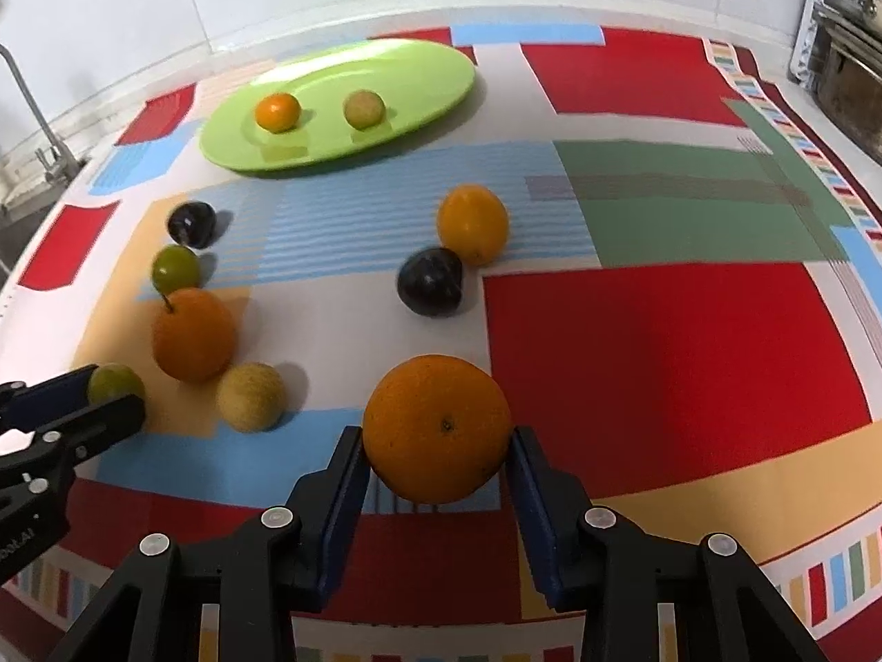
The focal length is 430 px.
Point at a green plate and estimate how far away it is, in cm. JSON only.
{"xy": [421, 79], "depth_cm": 29.1}
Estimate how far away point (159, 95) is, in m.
0.379
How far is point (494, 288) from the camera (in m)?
0.180
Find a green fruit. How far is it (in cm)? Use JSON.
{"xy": [175, 269], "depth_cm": 18.5}
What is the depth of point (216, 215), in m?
0.236
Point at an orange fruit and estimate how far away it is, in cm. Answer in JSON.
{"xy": [436, 422], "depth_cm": 9.7}
